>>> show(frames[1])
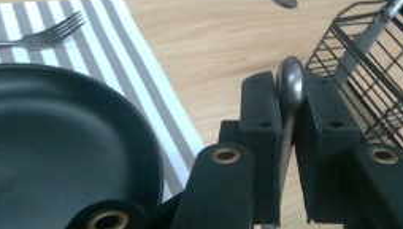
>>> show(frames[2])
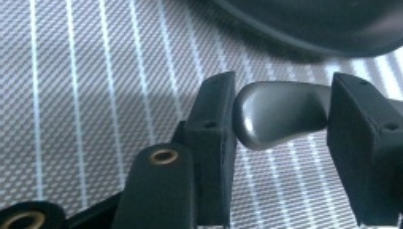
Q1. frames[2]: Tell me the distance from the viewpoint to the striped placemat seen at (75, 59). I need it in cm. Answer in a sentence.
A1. The striped placemat seen at (75, 59) has a depth from the camera of 14.1 cm.

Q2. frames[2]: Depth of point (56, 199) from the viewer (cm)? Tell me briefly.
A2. The image puts point (56, 199) at a depth of 12.2 cm.

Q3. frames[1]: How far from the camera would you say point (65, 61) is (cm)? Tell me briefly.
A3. Along the camera's viewing axis, point (65, 61) is 36.2 cm out.

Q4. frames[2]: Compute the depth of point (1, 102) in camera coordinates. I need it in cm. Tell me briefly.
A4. Along the camera's viewing axis, point (1, 102) is 12.7 cm out.

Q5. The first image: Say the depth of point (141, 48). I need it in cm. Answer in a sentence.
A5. As far as I can tell, point (141, 48) is 39.6 cm from the camera.

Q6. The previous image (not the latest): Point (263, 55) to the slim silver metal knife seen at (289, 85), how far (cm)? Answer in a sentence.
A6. distance from point (263, 55) to the slim silver metal knife seen at (289, 85) is roughly 35.6 cm

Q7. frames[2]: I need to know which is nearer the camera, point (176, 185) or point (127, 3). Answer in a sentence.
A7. The nearer to the camera, of point (176, 185) and point (127, 3), is point (176, 185).

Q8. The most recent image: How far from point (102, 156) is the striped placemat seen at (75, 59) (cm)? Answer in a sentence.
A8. Point (102, 156) lies at a distance from the striped placemat seen at (75, 59) of about 4.0 cm.

